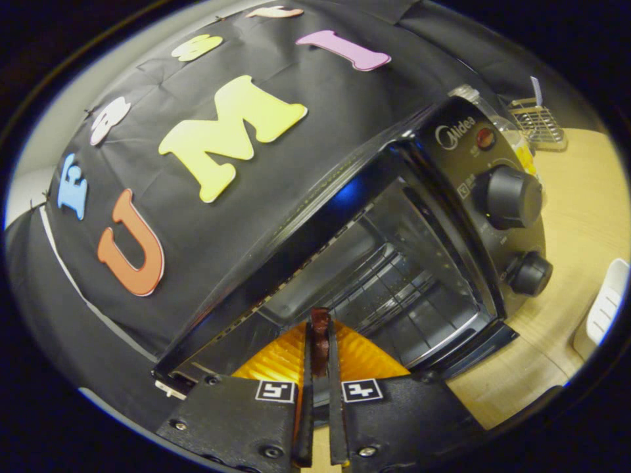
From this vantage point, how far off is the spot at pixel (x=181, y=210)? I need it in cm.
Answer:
44.3 cm.
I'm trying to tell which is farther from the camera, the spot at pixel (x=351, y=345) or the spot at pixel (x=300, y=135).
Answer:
The spot at pixel (x=300, y=135) is more distant.
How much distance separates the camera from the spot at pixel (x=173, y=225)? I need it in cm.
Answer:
About 44.4 cm.
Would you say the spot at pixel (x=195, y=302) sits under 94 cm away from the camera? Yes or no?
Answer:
yes
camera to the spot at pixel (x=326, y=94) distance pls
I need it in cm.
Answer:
42.1 cm or so.
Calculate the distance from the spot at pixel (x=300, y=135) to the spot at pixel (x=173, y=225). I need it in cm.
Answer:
They're about 39.9 cm apart.
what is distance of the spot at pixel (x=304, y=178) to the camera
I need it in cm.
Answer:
About 46.2 cm.
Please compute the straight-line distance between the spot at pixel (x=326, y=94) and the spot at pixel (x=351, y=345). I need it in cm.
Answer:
Just about 57.7 cm.
